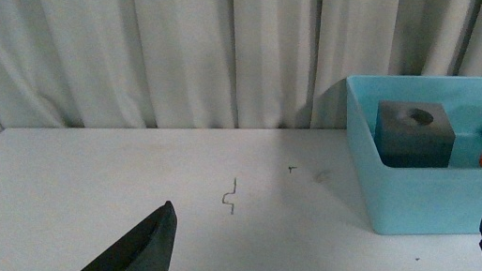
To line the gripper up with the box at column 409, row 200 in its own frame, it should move 4.8 in to the right and 7.6 in down.
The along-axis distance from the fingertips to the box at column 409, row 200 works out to 9.0 in.
